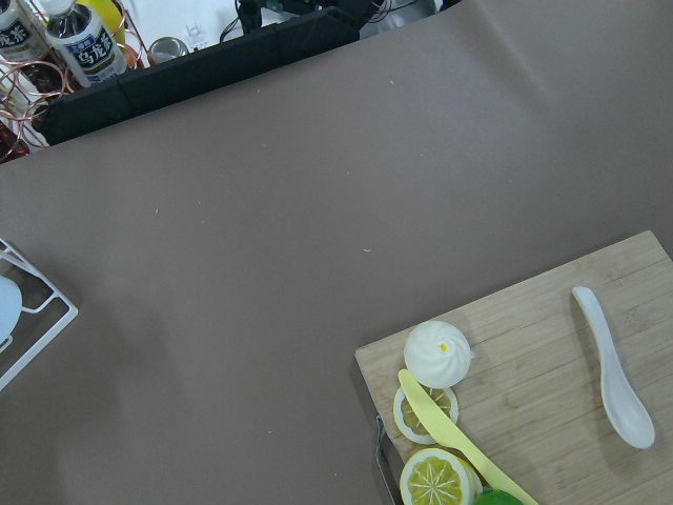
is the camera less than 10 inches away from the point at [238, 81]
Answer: No.
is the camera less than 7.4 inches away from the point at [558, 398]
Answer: No.
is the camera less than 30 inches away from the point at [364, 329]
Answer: Yes.
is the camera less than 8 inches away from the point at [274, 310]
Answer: No.
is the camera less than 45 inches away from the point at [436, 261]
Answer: Yes.
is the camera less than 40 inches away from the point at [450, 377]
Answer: Yes.
